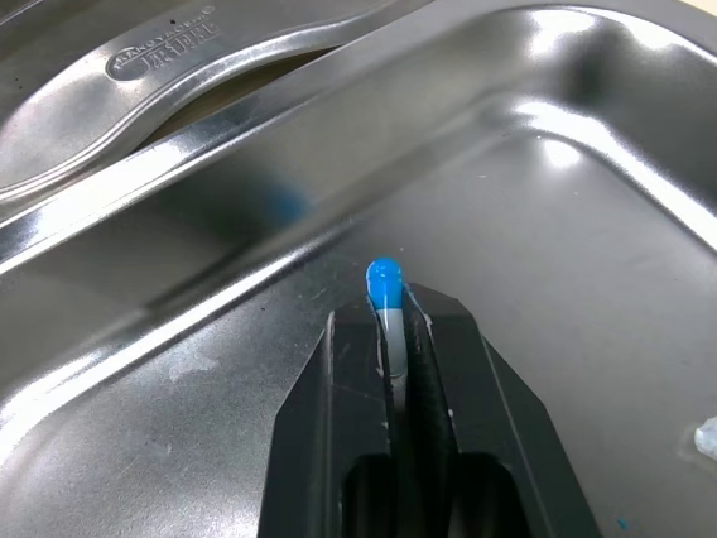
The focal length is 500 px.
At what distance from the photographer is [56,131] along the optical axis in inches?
5.41

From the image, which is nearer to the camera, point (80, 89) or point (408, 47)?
point (408, 47)

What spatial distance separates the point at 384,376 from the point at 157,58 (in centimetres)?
13.4

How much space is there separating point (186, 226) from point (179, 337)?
0.96 inches

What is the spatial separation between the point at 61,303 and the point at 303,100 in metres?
0.067

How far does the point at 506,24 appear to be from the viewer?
4.75 inches

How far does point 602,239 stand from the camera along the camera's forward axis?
114 mm

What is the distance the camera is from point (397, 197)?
0.401 ft

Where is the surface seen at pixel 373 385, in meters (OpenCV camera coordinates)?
(0.002, 0.016, 0.067)

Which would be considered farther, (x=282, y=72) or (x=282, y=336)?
(x=282, y=72)

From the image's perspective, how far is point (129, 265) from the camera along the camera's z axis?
103 millimetres

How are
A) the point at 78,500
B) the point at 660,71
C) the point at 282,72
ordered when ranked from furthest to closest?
the point at 282,72, the point at 660,71, the point at 78,500

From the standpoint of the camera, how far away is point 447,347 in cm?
7.4

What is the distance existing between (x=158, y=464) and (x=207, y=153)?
0.063 m

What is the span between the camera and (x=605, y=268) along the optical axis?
11.0 cm

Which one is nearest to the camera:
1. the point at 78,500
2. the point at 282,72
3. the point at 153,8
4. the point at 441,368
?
the point at 441,368

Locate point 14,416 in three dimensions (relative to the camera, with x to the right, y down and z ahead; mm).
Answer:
(-71, 30, 97)

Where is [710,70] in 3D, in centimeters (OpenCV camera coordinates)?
(7.6, -4.3, 10.7)

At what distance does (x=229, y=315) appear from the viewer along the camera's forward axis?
0.356 feet

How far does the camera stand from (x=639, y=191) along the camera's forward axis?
116 mm

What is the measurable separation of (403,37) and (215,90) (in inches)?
2.06

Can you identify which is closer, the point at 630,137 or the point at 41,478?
the point at 41,478
